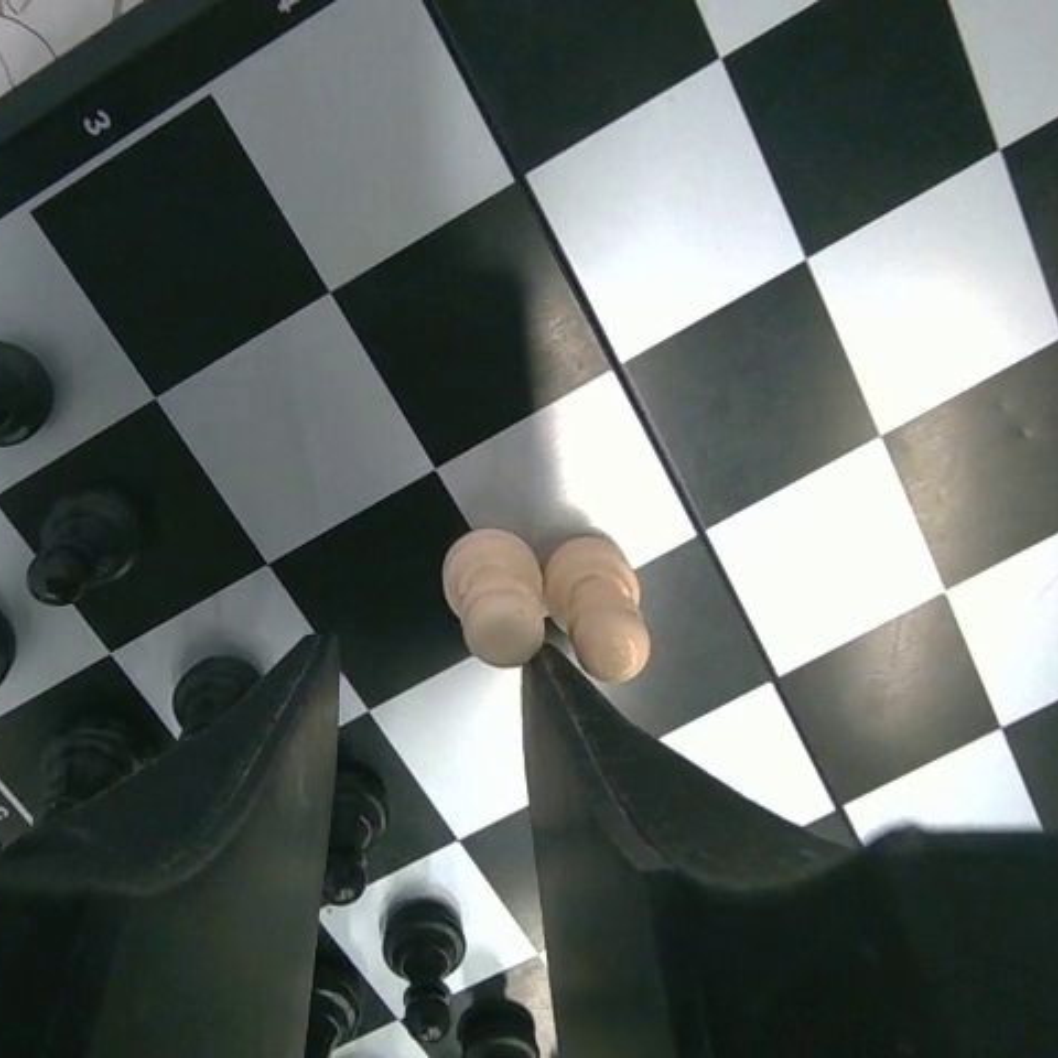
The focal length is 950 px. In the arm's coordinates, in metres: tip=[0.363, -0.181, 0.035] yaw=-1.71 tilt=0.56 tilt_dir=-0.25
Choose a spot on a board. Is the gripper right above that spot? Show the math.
Board: pixel (693, 276)
Going straight down, the gripper lands at: (431, 629)
Gap right in the picture ≈ 0.039 m
Gap up in the picture ≈ 0.058 m
Picture right, in the arm's axes = (cos(yaw), sin(yaw)) = (cos(-1.71), sin(-1.71)) = (-0.139, -0.990)
Picture up, in the arm's axes = (-sin(yaw), cos(yaw)) = (0.990, -0.139)
Move = gap right × picture right + gap up × picture up = 0.039 × (-0.139, -0.990) + 0.058 × (0.990, -0.139) = (0.052, -0.047) m
Goal = tip + move = (0.363, -0.181) + (0.052, -0.047) = (0.415, -0.228) m
Length of the move = √(0.052² + (-0.047)²) = 0.070 m
Lined up (within 0.02 m)? 0.070 ≥ 0.02, so no
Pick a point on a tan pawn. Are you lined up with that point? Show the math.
Tan pawn: pixel (596, 596)
Going straight down, the gripper lands at: (431, 629)
Gap right in the picture ≈ 0.024 m
Gap up in the picture ≈ 0.011 m
Picture right, in the arm's axes = (cos(yaw), sin(yaw)) = (cos(-1.71), sin(-1.71)) = (-0.139, -0.990)
Picture up, in the arm's axes = (-sin(yaw), cos(yaw)) = (0.990, -0.139)
Move = gap right × picture right + gap up × picture up = 0.024 × (-0.139, -0.990) + 0.011 × (0.990, -0.139) = (0.008, -0.025) m
Goal = tip + move = (0.363, -0.181) + (0.008, -0.025) = (0.371, -0.206) m
Length of the move = √(0.008² + (-0.025)²) = 0.026 m
Lined up (within 0.02 m)? 0.026 ≥ 0.02, so no
